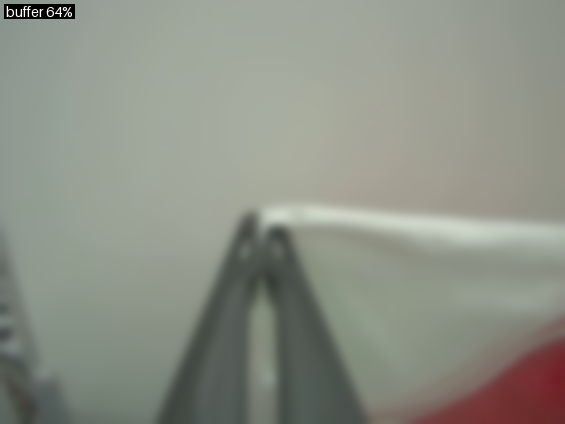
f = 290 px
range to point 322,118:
24.4 centimetres
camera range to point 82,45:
21.9 centimetres
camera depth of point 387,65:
22.7 centimetres
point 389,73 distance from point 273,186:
13.0 centimetres
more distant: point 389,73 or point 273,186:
point 273,186
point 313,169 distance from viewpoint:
26.1 centimetres
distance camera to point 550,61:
22.7 centimetres
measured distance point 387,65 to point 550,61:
12.4 centimetres
